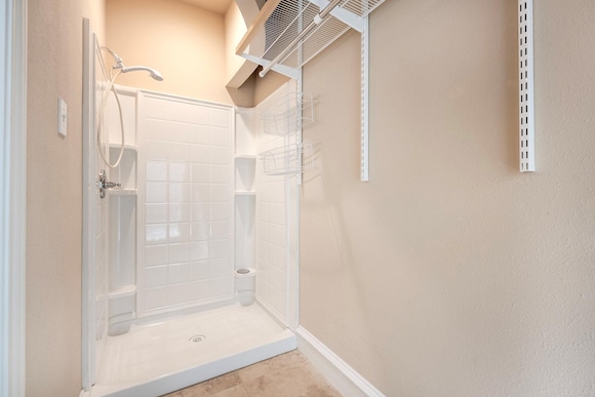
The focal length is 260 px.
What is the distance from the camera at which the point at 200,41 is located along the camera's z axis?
93.2 inches

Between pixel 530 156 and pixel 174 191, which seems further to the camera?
pixel 174 191

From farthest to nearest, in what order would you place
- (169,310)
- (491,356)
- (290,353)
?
1. (169,310)
2. (290,353)
3. (491,356)

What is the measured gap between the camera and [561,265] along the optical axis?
0.73m

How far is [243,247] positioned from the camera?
263 centimetres

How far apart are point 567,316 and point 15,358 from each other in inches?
55.1

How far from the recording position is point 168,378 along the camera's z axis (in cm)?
146

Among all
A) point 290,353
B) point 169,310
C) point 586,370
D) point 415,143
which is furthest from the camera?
point 169,310

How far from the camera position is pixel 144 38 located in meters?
2.14

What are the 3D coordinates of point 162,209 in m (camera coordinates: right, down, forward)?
(-1.15, 0.09, 2.19)

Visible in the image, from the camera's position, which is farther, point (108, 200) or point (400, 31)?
point (108, 200)

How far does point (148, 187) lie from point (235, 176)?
764 millimetres

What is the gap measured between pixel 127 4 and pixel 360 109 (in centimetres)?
218

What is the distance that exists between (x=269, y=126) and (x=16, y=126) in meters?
1.75

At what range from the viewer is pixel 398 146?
1.16 meters

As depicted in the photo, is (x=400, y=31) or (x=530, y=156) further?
(x=400, y=31)

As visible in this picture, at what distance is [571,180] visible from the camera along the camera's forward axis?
2.30 feet

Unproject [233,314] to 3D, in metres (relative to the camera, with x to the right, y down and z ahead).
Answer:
(-0.57, 1.03, 2.32)

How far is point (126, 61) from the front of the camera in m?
2.08

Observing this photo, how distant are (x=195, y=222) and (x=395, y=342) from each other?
6.04 feet

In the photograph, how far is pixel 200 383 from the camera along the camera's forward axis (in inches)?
60.5

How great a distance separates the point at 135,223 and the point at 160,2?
1906 millimetres

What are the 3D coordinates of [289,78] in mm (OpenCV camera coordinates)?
(-59, -904, 1931)
